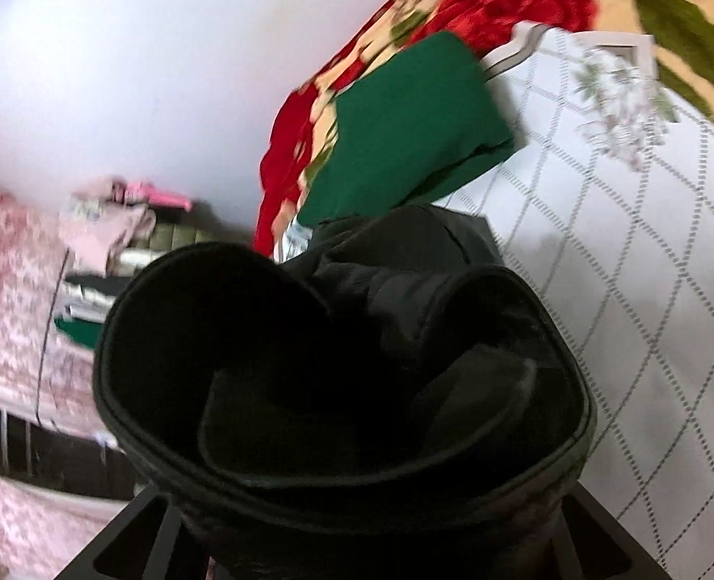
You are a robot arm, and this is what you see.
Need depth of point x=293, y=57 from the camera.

37.1 inches

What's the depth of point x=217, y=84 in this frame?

39.8 inches

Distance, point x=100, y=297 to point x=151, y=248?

15.2 inches

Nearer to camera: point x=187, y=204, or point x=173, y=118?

point x=173, y=118

